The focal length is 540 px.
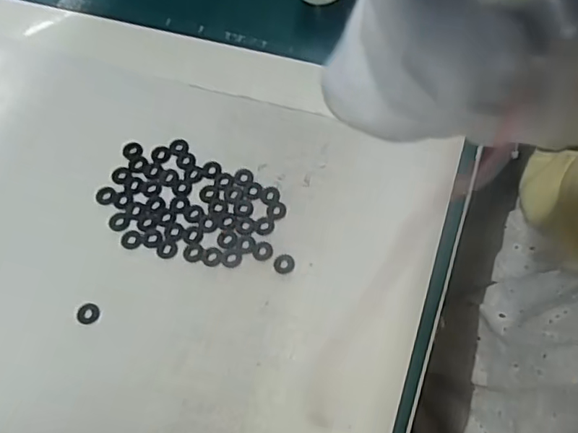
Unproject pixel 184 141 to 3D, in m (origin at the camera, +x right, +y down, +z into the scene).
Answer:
(-0.057, -0.041, 0.325)

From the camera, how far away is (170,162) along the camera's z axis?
0.320 m

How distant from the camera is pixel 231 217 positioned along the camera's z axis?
301 millimetres

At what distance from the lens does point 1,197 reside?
0.322 m

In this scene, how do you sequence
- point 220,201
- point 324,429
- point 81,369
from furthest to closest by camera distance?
point 220,201 → point 81,369 → point 324,429

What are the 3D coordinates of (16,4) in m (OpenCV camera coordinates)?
(-0.170, -0.134, 0.389)

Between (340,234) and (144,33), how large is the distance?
190 millimetres

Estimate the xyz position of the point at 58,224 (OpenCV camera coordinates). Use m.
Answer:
(-0.119, 0.006, 0.311)

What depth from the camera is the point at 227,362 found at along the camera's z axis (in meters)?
0.266

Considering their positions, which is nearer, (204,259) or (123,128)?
(204,259)

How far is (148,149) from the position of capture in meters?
0.326

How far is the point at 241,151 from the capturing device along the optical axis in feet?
1.049

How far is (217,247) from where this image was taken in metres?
0.294

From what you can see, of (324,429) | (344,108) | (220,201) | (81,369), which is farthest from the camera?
(220,201)

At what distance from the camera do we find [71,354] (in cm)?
27.8

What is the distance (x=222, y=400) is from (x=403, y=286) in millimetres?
102

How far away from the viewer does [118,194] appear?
31.6 cm

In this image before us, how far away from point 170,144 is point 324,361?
155 mm

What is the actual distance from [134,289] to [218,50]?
0.516ft

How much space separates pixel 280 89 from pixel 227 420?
19.0 centimetres

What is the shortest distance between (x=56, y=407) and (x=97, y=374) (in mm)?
22

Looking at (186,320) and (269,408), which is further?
(186,320)
